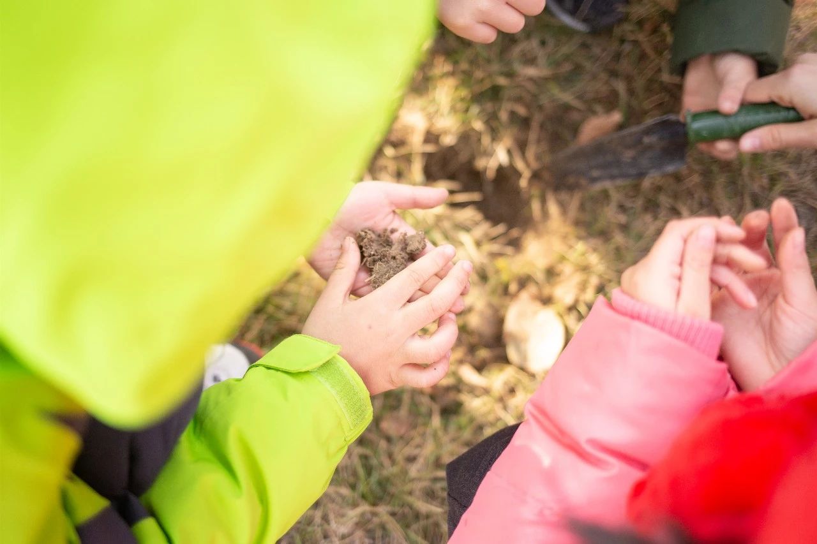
Work out how far the garden trowel at pixel 659,145 is from the camera's viewpoint. I need it in inches.

27.9

distance the clump of soil at pixel 388,252 and the garden trowel at pixel 659,145
I need it in inches.

13.5

Estimate the camera's range to the pink ribbed cuff at pixel 673,323. I need it in inches.

19.0

Compare the depth of the spot at pixel 470,385 and the clump of soil at pixel 388,252. Which is farther?

spot at pixel 470,385

Which has the lower depth value, the spot at pixel 613,6 or the green jacket sleeve at pixel 262,447?

green jacket sleeve at pixel 262,447

